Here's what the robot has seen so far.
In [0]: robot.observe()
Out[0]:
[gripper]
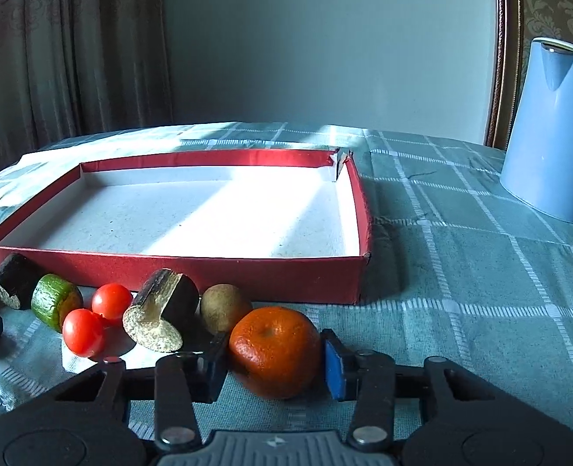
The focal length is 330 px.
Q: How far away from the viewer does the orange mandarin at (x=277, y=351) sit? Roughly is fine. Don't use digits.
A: One hundred twenty millimetres
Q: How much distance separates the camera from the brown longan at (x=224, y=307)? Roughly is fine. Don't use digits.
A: One hundred sixty-one millimetres
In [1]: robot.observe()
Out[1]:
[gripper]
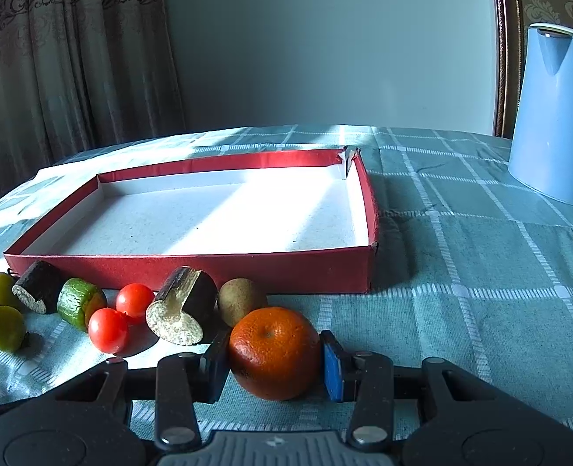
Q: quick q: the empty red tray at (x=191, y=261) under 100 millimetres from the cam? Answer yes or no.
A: No
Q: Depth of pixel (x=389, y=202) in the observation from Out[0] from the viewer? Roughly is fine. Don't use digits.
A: Three hundred ten millimetres
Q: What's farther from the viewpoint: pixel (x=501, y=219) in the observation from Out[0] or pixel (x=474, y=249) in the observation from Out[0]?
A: Pixel (x=501, y=219) in the observation from Out[0]
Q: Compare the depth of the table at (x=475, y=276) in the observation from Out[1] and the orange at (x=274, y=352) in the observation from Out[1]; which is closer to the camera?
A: The orange
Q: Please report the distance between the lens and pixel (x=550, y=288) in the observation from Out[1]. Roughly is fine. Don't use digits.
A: One hundred seventy-nine millimetres
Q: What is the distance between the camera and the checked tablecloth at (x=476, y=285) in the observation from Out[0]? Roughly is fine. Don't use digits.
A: Two hundred three millimetres
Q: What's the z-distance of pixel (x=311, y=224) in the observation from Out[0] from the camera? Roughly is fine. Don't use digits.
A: Two hundred seventy millimetres
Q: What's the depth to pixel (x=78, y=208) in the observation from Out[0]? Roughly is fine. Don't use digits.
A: Three hundred nine millimetres
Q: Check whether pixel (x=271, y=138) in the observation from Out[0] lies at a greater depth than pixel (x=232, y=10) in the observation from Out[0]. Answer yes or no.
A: No
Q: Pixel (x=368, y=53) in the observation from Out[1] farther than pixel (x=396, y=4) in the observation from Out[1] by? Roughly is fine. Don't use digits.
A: One hundred thirty millimetres
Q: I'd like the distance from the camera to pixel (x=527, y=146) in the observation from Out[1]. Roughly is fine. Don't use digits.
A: Three hundred thirty-seven millimetres
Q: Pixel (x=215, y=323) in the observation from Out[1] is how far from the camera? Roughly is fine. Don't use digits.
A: One hundred seventy-nine millimetres
